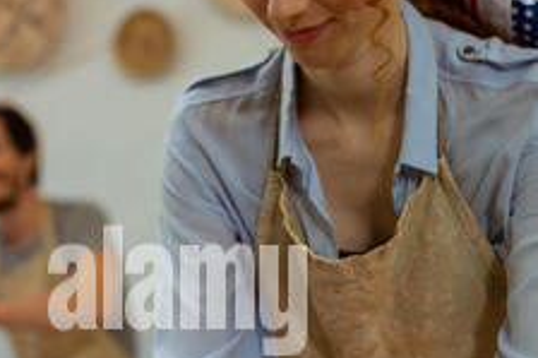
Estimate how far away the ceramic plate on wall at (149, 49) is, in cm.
452.0
